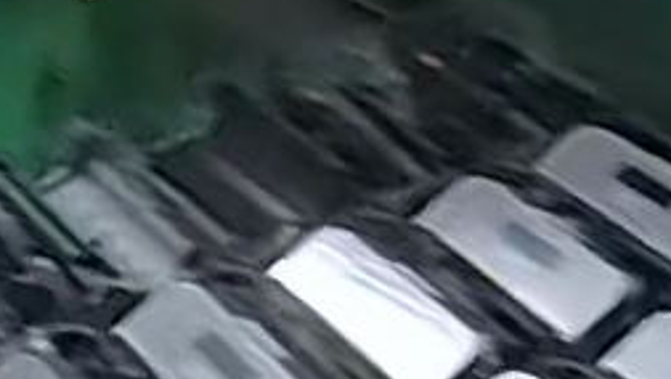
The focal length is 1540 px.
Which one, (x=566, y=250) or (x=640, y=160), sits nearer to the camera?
(x=566, y=250)

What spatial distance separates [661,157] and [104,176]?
20.2cm

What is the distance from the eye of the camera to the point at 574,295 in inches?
19.50

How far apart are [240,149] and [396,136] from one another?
61 mm

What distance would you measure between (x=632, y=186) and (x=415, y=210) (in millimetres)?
77

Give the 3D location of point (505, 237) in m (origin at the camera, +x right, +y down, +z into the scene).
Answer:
(0.056, 0.016, 0.516)

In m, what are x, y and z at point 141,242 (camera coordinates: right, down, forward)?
(-0.068, 0.019, 0.537)

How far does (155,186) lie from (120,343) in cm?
9.4

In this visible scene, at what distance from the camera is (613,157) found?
1.841ft

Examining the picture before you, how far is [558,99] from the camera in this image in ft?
1.96

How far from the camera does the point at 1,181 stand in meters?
0.52

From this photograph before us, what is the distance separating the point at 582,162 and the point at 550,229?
5.6cm

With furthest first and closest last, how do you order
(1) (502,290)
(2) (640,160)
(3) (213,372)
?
(2) (640,160) → (1) (502,290) → (3) (213,372)

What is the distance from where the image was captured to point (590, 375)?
47.8cm

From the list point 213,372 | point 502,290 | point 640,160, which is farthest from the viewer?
point 640,160

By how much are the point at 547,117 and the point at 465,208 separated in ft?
0.25

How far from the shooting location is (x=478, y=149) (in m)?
0.58

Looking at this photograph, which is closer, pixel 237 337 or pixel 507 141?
pixel 237 337

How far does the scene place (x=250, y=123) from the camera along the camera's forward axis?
57.3 centimetres

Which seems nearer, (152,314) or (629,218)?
(152,314)

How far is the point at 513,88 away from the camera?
0.61 metres

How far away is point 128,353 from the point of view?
0.47 meters

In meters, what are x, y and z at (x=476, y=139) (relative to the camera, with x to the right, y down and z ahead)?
(0.053, -0.019, 0.587)
